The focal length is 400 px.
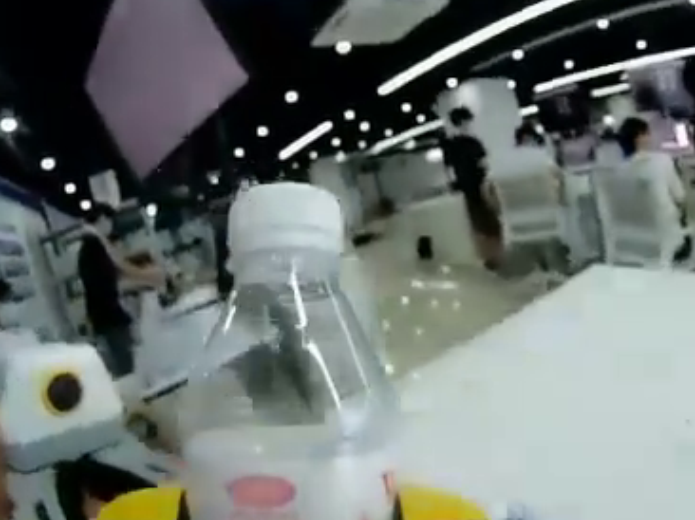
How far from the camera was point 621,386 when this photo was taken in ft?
1.49

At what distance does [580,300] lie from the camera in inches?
30.99

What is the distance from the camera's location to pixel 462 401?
55.6 cm

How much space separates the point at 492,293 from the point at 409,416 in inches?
122.75

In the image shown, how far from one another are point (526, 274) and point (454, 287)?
2.611ft

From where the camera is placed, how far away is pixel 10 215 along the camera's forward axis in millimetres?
3014

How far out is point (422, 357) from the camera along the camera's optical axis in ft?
8.52

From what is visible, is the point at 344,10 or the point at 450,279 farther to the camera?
the point at 450,279

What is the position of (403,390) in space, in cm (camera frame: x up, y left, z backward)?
(-21.2, -9.7, -64.1)

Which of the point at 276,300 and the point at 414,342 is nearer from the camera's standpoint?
the point at 276,300

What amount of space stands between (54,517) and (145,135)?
0.83 metres

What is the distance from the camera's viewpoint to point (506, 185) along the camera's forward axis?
9.255 feet

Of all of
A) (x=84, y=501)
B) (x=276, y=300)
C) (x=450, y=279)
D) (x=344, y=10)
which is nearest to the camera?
(x=276, y=300)

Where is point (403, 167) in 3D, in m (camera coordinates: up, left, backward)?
(1.360, -0.841, -5.818)

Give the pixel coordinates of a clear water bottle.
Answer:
(283, 492)

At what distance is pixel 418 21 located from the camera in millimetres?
3118

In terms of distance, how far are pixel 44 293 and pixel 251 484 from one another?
15.206 ft

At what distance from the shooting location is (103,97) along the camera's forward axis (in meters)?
0.81
